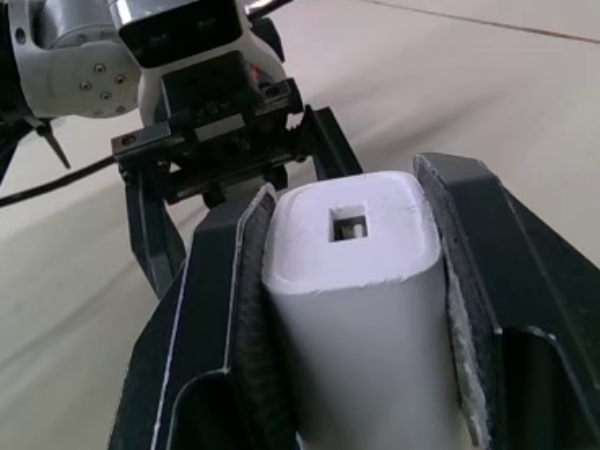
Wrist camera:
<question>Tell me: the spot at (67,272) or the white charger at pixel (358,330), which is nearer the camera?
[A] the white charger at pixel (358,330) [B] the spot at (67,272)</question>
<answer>[A] the white charger at pixel (358,330)</answer>
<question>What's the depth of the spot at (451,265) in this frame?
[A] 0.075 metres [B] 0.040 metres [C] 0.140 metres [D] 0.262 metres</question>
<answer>[A] 0.075 metres</answer>
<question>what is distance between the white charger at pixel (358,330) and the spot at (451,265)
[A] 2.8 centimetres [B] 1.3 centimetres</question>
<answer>[B] 1.3 centimetres</answer>
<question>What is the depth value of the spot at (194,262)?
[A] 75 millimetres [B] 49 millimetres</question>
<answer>[A] 75 millimetres</answer>
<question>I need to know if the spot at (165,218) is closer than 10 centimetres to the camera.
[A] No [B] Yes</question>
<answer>[A] No</answer>
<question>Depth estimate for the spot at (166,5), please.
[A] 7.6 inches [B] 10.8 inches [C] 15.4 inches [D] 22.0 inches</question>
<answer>[A] 7.6 inches</answer>
